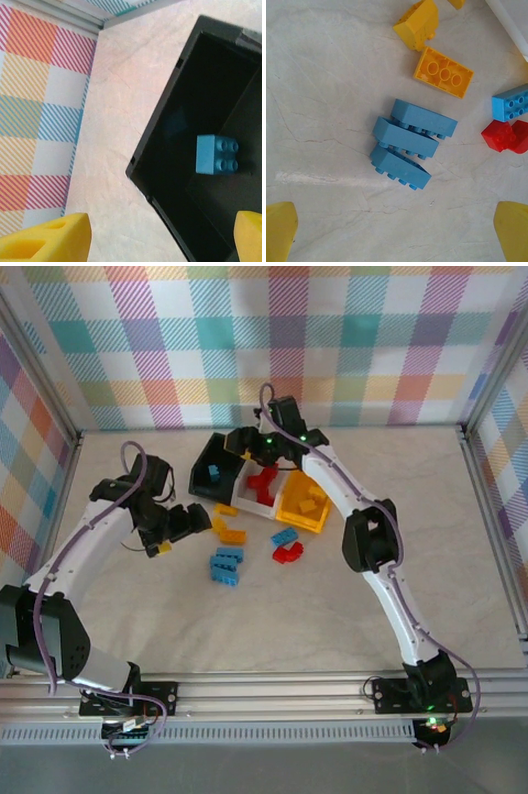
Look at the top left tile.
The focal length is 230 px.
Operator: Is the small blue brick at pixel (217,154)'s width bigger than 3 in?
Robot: no
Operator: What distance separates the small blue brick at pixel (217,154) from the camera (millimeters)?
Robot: 192 mm
